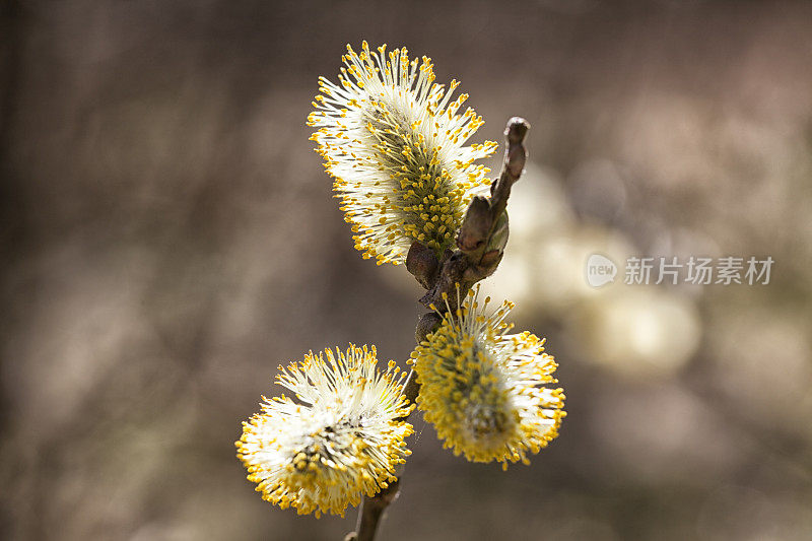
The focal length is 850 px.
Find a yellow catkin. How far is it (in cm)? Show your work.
Pixel: (397, 151)
Endpoints: (364, 42), (429, 247)
Span in pixels = √((429 − 364)² + (247 − 42)²) = 215 px
Actual span ≈ 3.5 cm
Distance from the camera = focal length × actual span / span in pixels = 850 × 3.5 / 215 = 13.8 cm
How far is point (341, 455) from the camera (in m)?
0.12
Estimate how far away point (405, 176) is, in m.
0.14
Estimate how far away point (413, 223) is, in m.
0.14
